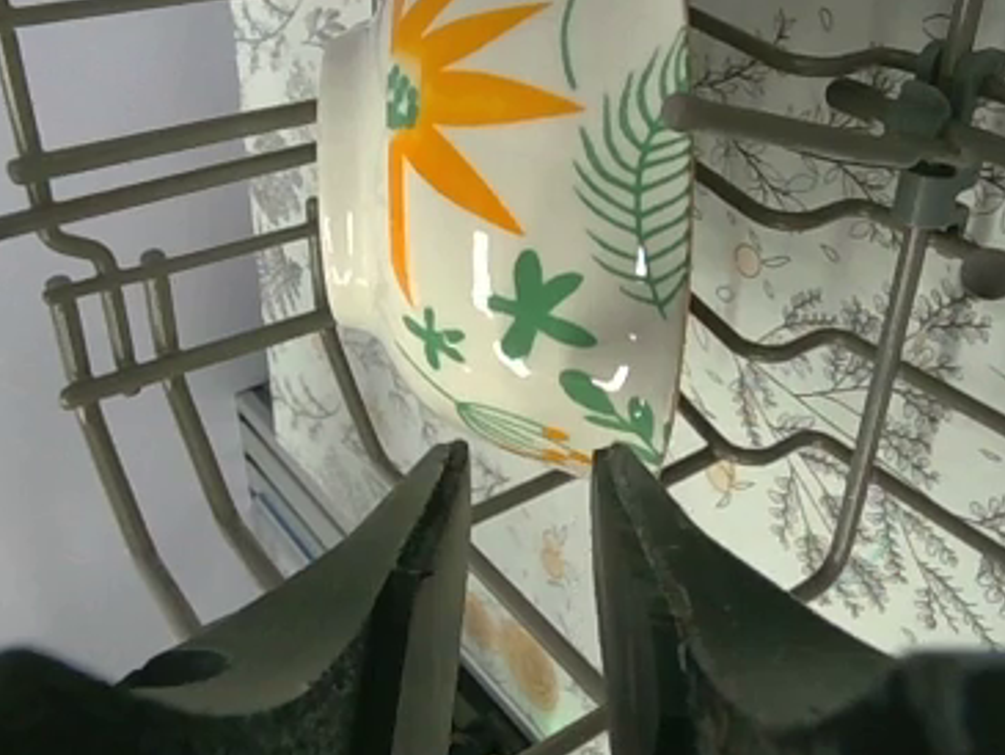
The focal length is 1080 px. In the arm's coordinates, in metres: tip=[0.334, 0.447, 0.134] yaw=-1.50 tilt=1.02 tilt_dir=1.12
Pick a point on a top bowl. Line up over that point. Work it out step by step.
Top bowl: at (505, 174)
Where the gripper would land: (665, 402)
Offset right in the picture ~ -0.021 m
Offset up in the picture ~ 0.033 m
Picture right, in the arm's axes = (cos(yaw), sin(yaw)) = (cos(-1.50), sin(-1.50)) = (0.071, -0.997)
Picture up, in the arm's axes = (-sin(yaw), cos(yaw)) = (0.997, 0.071)
Move = offset right * picture right + offset up * picture up = -0.021 * (0.071, -0.997) + 0.033 * (0.997, 0.071) = (0.031, 0.023) m
Goal = tip + move = (0.334, 0.447) + (0.031, 0.023) = (0.365, 0.470) m
Distance to move = sqrt(0.031**2 + 0.023**2) = 0.039 m
Lined up before moving (within 0.02 m)? 0.039 >= 0.02, so no
